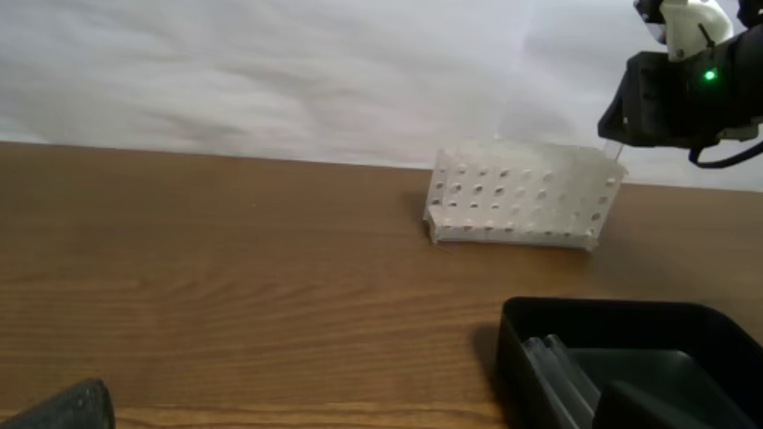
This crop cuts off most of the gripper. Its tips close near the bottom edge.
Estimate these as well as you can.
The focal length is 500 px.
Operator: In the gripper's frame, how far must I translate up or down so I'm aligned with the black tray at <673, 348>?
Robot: It's 7 in down.
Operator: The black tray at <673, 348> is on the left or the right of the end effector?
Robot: Confirmed: right.
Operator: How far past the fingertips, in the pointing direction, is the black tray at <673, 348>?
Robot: 9 in along the approach axis.
